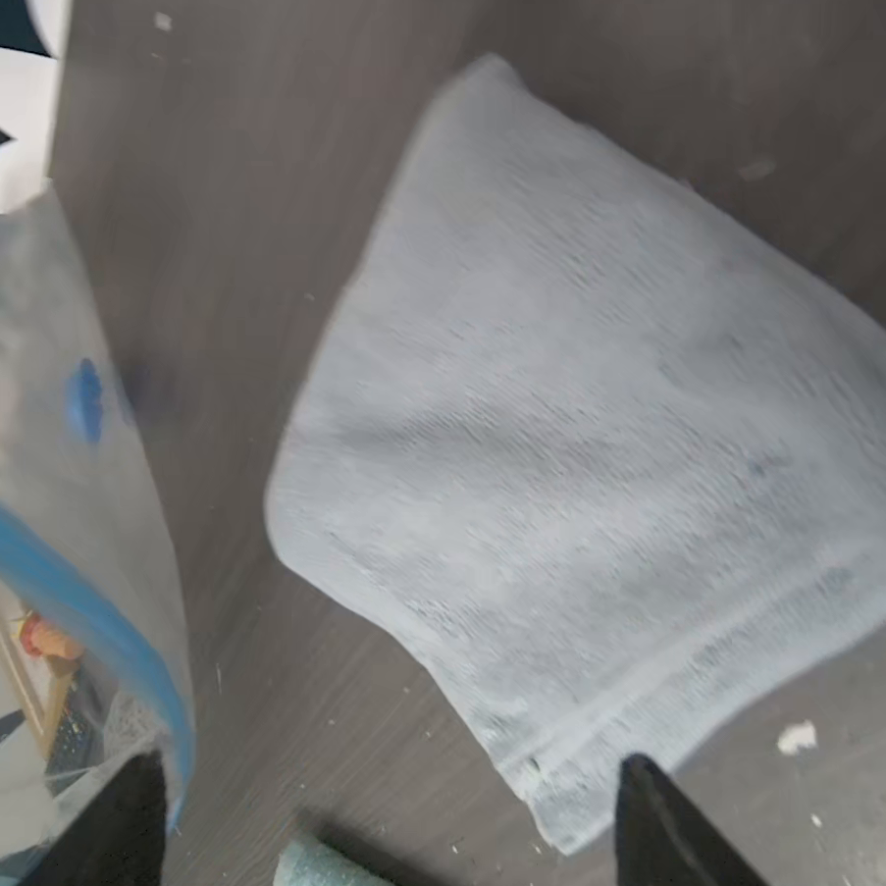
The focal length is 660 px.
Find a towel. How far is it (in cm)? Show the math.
Location: (626, 471)
Endpoints: (353, 276), (810, 666)
Span in pixels = sqrt((810 - 353)^2 + (666 - 276)^2) = 601 px
Real span: about 16.5 cm
Distance from the camera = focal length * real span / span in pixels = 660 * 16.5 / 601 = 18.1 cm
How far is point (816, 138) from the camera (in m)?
0.158
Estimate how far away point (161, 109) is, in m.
0.362
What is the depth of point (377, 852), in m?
0.342
